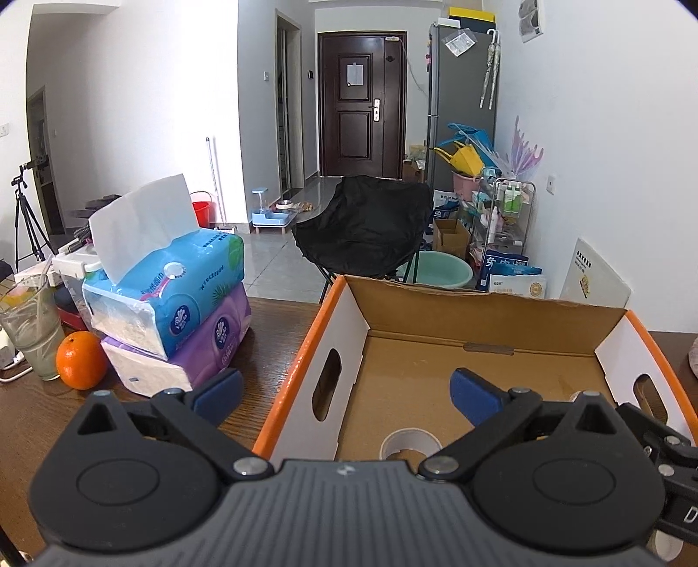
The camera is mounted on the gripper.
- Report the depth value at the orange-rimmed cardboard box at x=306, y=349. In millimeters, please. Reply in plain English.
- I'd estimate 227 millimetres.
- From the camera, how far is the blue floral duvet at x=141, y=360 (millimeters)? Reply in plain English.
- There isn't a blue floral duvet in this view.
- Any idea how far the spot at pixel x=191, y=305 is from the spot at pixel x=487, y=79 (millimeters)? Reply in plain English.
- About 2826 millimetres, straight-line.
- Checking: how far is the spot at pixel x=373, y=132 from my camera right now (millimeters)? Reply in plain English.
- That's 4055 millimetres.
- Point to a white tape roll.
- x=410, y=443
